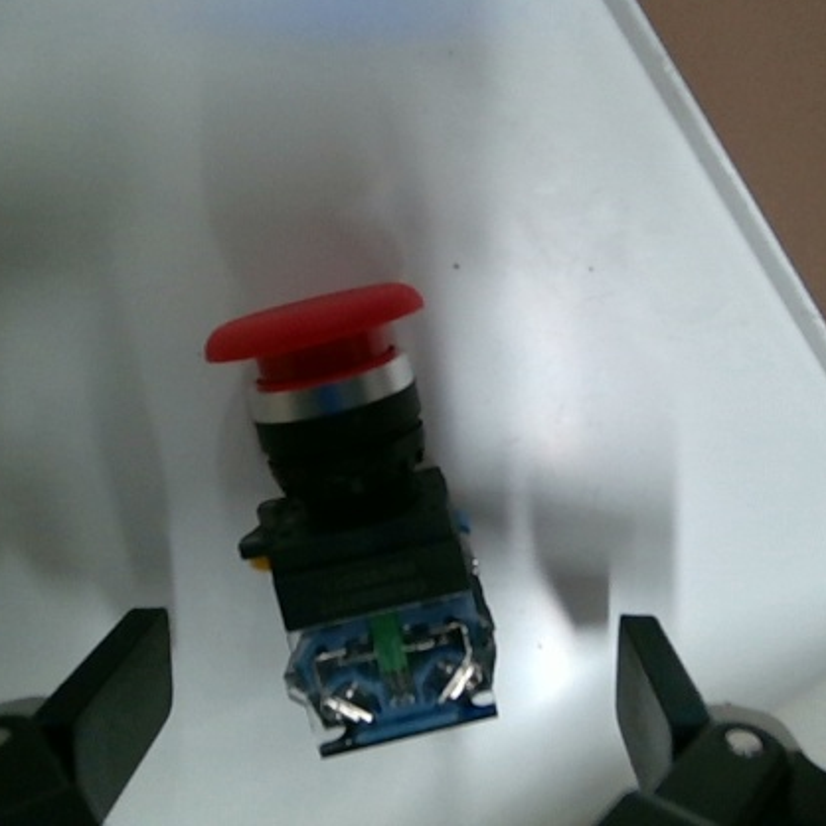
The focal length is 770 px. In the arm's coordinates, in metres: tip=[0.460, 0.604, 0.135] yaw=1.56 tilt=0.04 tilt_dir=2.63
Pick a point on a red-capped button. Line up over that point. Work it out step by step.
Red-capped button: at (340, 512)
Going straight down, the gripper lands at: (401, 633)
Gap right in the image ≈ -0.009 m
Gap up in the image ≈ 0.034 m
Image right, in the arm's axes = (cos(yaw), sin(yaw)) = (cos(1.56), sin(1.56)) = (0.011, 1.000)
Image up, in the arm's axes = (-sin(yaw), cos(yaw)) = (-1.000, 0.011)
Move = gap right × image right + gap up × image up = -0.009 × (0.011, 1.000) + 0.034 × (-1.000, 0.011) = (-0.034, -0.009) m
Target = tip + move = (0.460, 0.604) + (-0.034, -0.009) = (0.426, 0.595) m
Length of the move = √((-0.034)² + (-0.009)²) = 0.035 m
Lined up before moving (within 0.02 m)? 0.035 ≥ 0.02, so no
